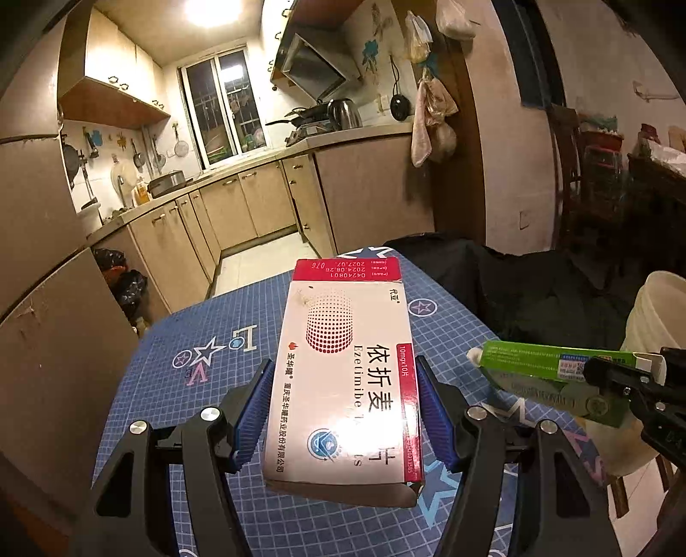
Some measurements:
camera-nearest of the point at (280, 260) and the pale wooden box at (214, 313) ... not found
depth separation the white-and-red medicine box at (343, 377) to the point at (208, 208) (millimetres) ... 2042
